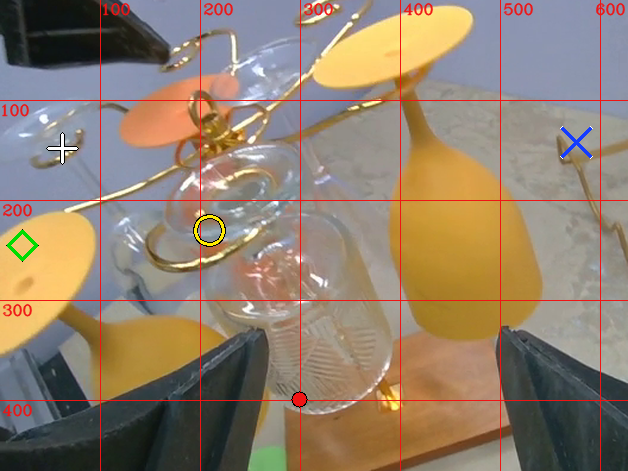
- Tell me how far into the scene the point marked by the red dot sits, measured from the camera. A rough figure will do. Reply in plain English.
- That's 244 mm.
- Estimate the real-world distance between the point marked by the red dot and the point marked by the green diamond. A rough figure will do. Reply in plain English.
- I'd say 148 mm.
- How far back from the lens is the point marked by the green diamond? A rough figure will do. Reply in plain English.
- Estimated at 261 mm.
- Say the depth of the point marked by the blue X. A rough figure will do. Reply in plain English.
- The depth is 631 mm.
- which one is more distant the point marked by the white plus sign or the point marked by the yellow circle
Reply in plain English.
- My answer is the point marked by the white plus sign.
